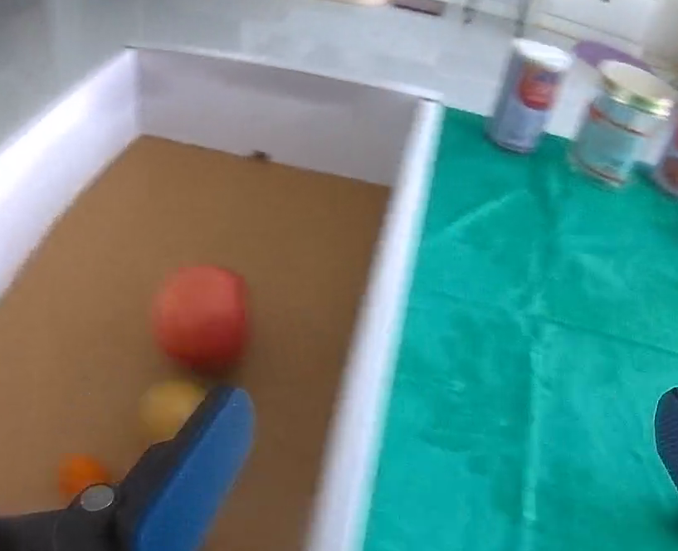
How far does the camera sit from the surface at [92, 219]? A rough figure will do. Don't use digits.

Forty-one centimetres

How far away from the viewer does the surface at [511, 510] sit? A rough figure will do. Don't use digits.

Twenty-seven centimetres

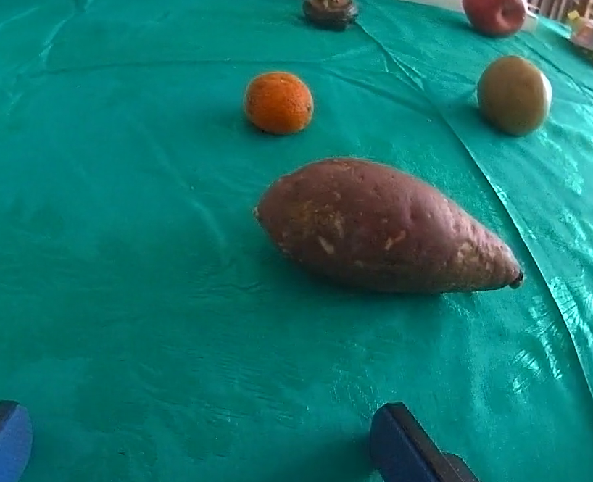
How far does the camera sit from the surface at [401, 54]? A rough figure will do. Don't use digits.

Thirty-one centimetres

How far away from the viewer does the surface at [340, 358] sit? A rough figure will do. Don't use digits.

Thirteen centimetres

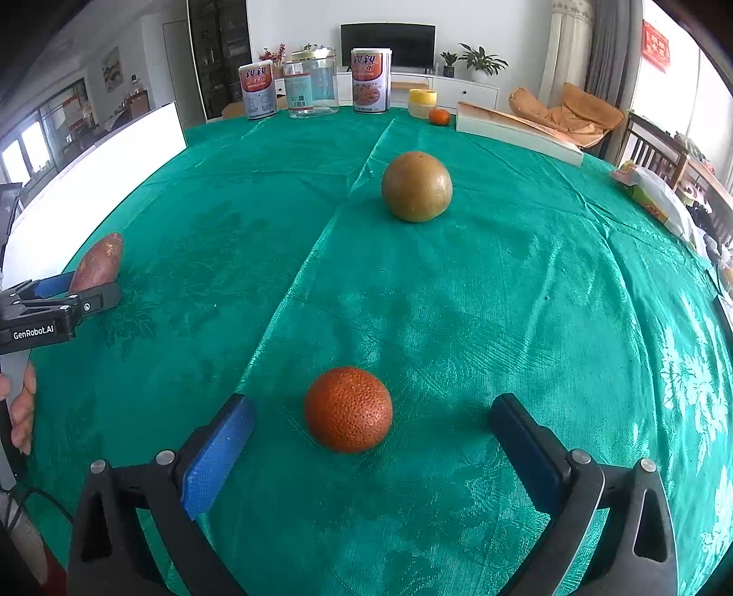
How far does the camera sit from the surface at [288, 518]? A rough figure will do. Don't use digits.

Eight centimetres

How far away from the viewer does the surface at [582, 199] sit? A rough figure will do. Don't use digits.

Twenty-three centimetres

